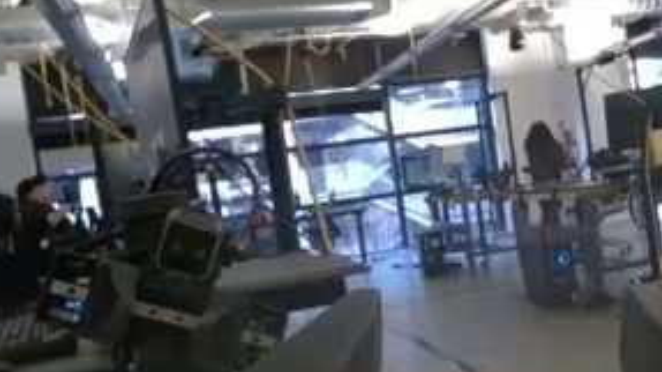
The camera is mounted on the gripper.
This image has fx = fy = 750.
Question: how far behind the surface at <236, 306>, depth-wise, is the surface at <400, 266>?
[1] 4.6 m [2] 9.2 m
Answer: 1

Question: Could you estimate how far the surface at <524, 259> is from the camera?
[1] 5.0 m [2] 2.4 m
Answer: 1

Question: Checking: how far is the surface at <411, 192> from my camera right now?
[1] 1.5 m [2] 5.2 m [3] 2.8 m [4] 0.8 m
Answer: 2

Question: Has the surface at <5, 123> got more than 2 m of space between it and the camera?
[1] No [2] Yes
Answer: 2

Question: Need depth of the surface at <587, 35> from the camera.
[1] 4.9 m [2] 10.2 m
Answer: 1

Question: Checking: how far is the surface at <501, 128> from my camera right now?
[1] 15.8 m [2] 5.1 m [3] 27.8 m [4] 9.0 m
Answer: 2

